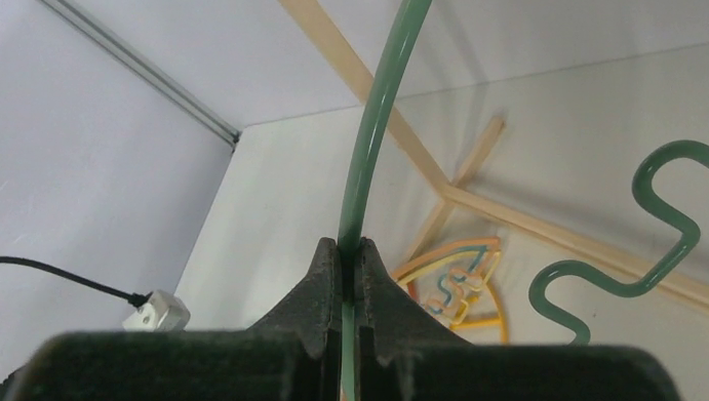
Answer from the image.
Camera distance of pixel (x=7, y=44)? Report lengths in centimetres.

About 72.8 centimetres.

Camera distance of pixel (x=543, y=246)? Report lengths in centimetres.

About 52.6 centimetres.

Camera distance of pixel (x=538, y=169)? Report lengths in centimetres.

About 57.8 centimetres.

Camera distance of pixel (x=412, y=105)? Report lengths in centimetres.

About 76.5 centimetres.

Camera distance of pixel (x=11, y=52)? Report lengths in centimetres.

About 73.3 centimetres.

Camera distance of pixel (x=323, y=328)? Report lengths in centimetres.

About 7.7 centimetres.

